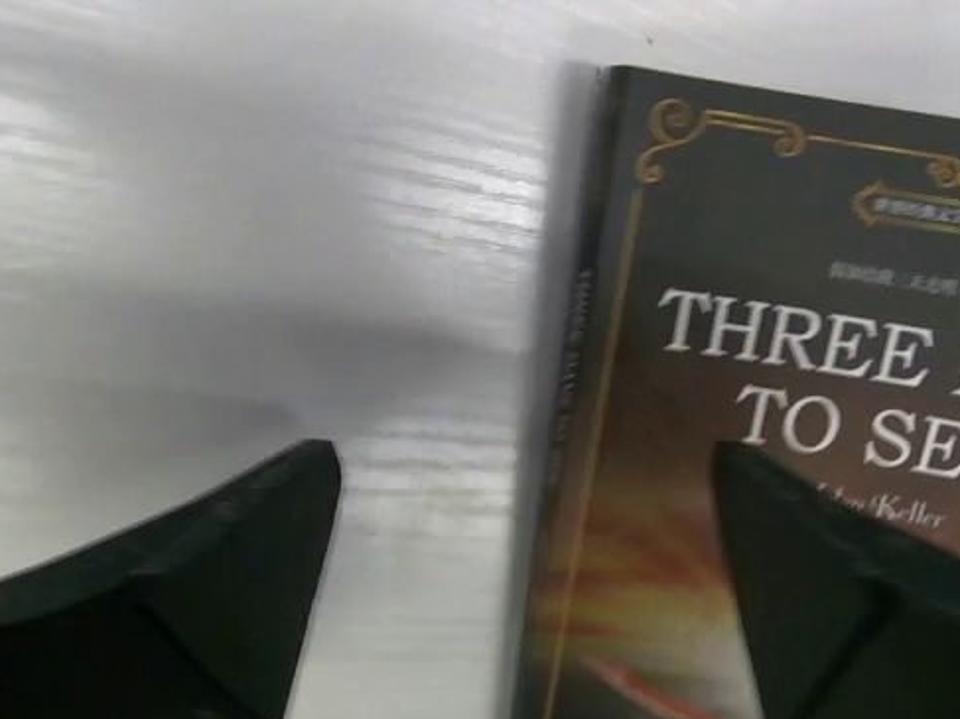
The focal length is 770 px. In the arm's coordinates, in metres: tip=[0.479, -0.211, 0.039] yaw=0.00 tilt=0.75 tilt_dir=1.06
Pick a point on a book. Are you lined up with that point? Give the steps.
Book: at (909, 304)
Spot straight below the gripper: (480, 420)
Offset right in the picture ≈ 0.080 m
Offset up in the picture ≈ 0.027 m
Picture right, in the arm's axes = (cos(yaw), sin(yaw)) = (cos(0.00), sin(0.00)) = (1.000, 0.000)
Picture up, in the arm's axes = (-sin(yaw), cos(yaw)) = (0.000, 1.000)
Move = offset right · picture right + offset up · picture up = 0.080 · (1.000, 0.000) + 0.027 · (0.000, 1.000) = (0.080, 0.027) m
Goal = tip + move = (0.479, -0.211) + (0.080, 0.027) = (0.559, -0.184) m
Length of the move = √(0.080² + 0.027²) = 0.084 m
Lined up (within 0.02 m)? 0.084 ≥ 0.02, so no
